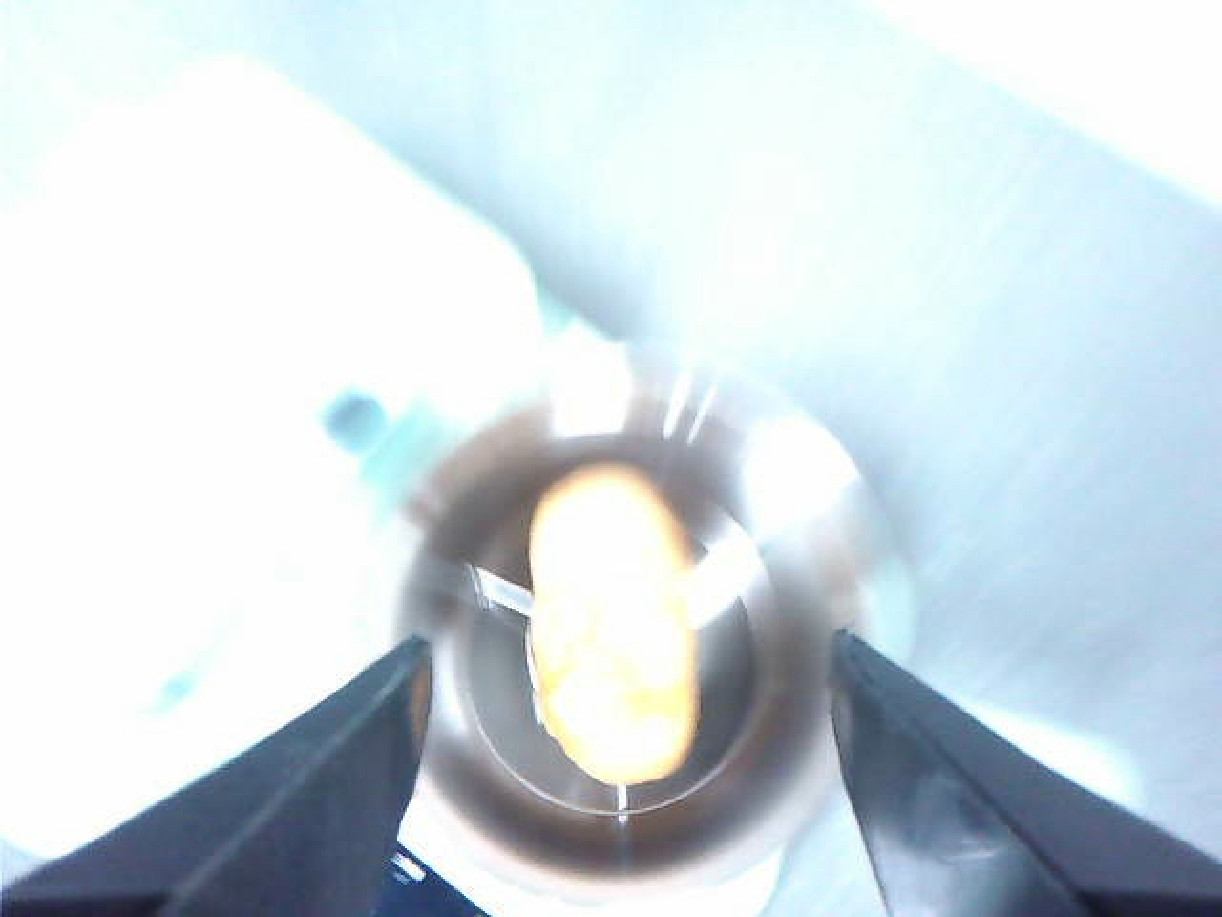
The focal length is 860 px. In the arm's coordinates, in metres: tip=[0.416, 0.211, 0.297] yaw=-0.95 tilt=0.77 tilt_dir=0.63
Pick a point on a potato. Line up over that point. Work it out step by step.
Potato: at (638, 686)
Where the gripper would land: (628, 738)
Error right in the image ≈ 0.002 m
Error up in the image ≈ 0.012 m
Image right, in the arm's axes = (cos(yaw), sin(yaw)) = (cos(-0.95), sin(-0.95)) = (0.582, -0.813)
Image up, in the arm's axes = (-sin(yaw), cos(yaw)) = (0.813, 0.582)
Move = error right · image right + error up · image up = 0.002 · (0.582, -0.813) + 0.012 · (0.813, 0.582) = (0.011, 0.005) m
Target = tip + move = (0.416, 0.211) + (0.011, 0.005) = (0.427, 0.216) m
Length of the move = √(0.011² + 0.005²) = 0.012 m
Lined up already (within 0.02 m)? 0.012 < 0.02, so yes
